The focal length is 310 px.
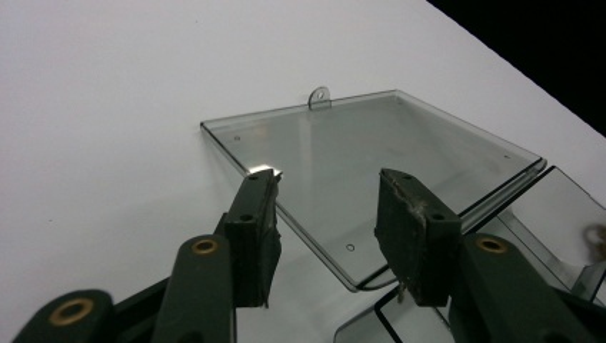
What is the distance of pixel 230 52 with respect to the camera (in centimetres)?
23.6

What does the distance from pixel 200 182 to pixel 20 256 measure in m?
0.07

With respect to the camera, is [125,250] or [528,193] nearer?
[125,250]

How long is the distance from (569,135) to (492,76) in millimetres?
120

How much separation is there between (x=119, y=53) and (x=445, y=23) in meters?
0.51

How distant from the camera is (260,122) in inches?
7.79

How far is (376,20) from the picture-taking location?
398 millimetres

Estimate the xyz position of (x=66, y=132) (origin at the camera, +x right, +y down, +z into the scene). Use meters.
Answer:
(-0.112, -0.019, 0.145)

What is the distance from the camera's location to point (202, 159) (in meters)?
0.16

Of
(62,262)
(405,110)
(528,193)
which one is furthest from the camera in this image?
(405,110)

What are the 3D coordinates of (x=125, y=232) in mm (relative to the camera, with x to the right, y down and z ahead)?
(-74, 25, 127)

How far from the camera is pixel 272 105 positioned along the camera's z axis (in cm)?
21.3

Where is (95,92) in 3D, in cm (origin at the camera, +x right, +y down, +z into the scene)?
(-11.2, -4.3, 16.6)

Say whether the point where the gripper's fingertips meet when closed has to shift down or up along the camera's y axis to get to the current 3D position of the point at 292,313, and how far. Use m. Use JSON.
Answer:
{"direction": "down", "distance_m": 0.052}

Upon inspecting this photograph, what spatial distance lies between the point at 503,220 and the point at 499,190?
0.07 metres

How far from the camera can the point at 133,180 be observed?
0.468 ft

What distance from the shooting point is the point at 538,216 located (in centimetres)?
21.0

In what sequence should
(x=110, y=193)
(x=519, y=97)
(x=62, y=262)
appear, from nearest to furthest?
1. (x=62, y=262)
2. (x=110, y=193)
3. (x=519, y=97)

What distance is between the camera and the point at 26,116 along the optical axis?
0.14 metres

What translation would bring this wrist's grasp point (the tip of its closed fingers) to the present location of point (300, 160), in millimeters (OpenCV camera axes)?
(-11, -14, 71)

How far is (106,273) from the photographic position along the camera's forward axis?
116 mm

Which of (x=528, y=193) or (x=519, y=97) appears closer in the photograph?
(x=528, y=193)

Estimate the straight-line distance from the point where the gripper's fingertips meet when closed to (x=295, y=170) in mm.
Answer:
65

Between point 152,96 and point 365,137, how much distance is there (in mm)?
139

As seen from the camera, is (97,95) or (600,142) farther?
(600,142)

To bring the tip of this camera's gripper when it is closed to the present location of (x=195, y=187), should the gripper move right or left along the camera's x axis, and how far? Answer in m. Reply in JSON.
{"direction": "left", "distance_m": 0.063}

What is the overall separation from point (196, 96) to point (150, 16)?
0.296ft
